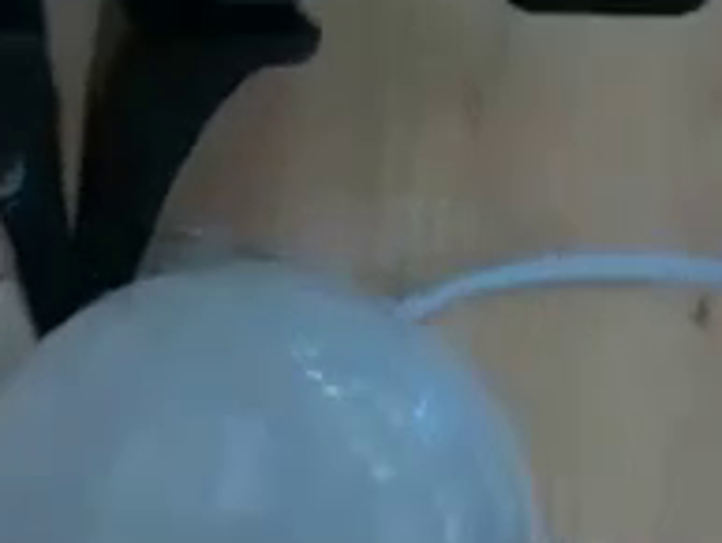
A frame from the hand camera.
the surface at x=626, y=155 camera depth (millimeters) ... 293
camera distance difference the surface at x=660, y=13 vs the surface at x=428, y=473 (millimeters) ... 82
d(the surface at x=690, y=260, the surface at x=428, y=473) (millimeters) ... 187
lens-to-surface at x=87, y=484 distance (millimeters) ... 116
